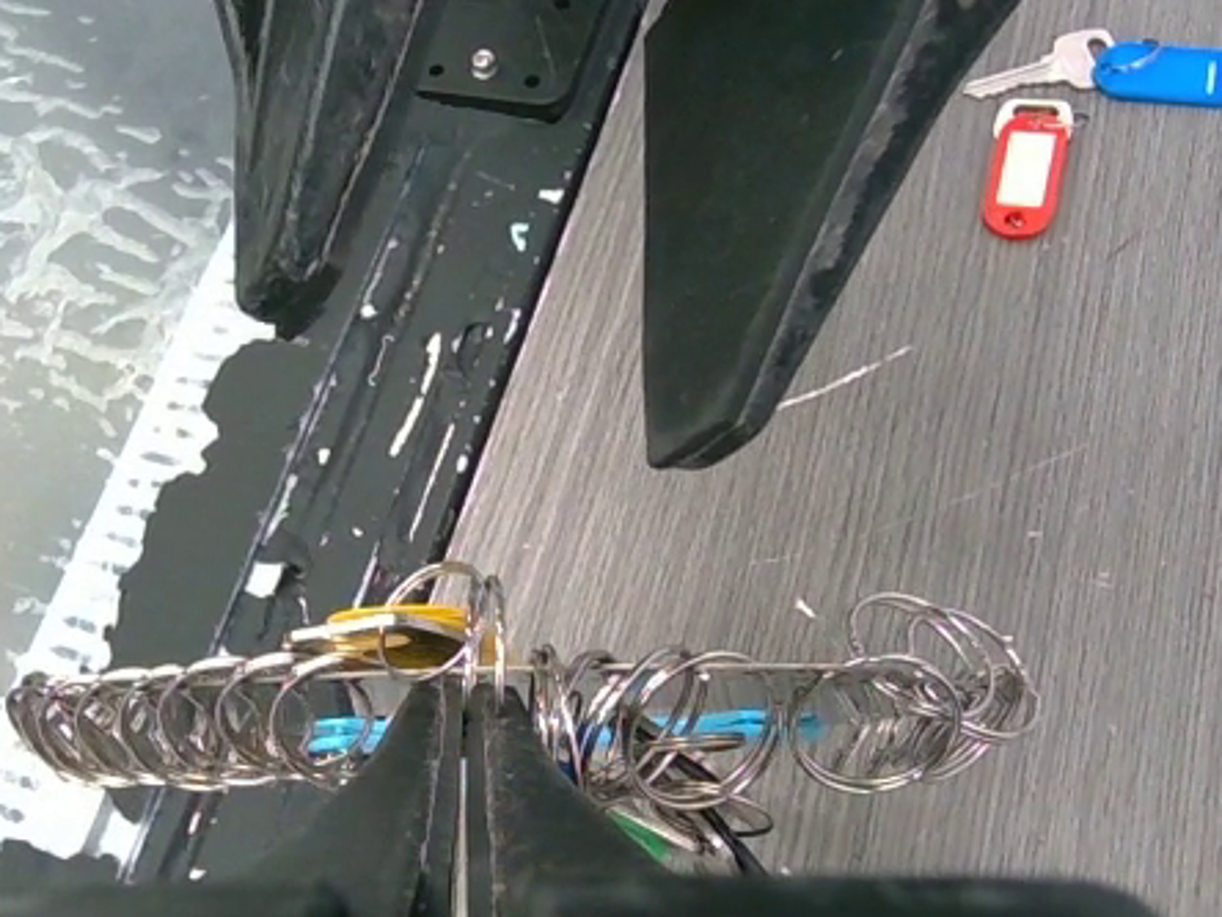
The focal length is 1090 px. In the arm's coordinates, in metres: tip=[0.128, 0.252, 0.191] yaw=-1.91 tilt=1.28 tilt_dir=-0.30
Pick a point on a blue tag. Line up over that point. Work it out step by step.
Blue tag: at (1135, 70)
Where the gripper would land: (560, 878)
Offset right in the picture ≈ 0.210 m
Offset up in the picture ≈ 0.265 m
Picture right, in the arm's axes = (cos(yaw), sin(yaw)) = (cos(-1.91), sin(-1.91)) = (-0.333, -0.943)
Picture up, in the arm's axes = (-sin(yaw), cos(yaw)) = (0.943, -0.333)
Move = offset right × picture right + offset up × picture up = 0.210 × (-0.333, -0.943) + 0.265 × (0.943, -0.333) = (0.180, -0.286) m
Target = tip + move = (0.128, 0.252) + (0.180, -0.286) = (0.308, -0.034) m
Distance to move = √(0.180² + (-0.286)²) = 0.338 m
Lined up to begin with (within 0.02 m)? 0.338 ≥ 0.02, so no
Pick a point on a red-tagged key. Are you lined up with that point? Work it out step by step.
Red-tagged key: at (1030, 130)
Where the gripper would land: (560, 878)
Offset right in the picture ≈ 0.172 m
Offset up in the picture ≈ 0.244 m
Picture right, in the arm's axes = (cos(yaw), sin(yaw)) = (cos(-1.91), sin(-1.91)) = (-0.333, -0.943)
Picture up, in the arm's axes = (-sin(yaw), cos(yaw)) = (0.943, -0.333)
Move = offset right × picture right + offset up × picture up = 0.172 × (-0.333, -0.943) + 0.244 × (0.943, -0.333) = (0.173, -0.243) m
Target = tip + move = (0.128, 0.252) + (0.173, -0.243) = (0.301, 0.009) m
Distance to move = √(0.173² + (-0.243)²) = 0.298 m
Lined up (within 0.02 m)? 0.298 ≥ 0.02, so no
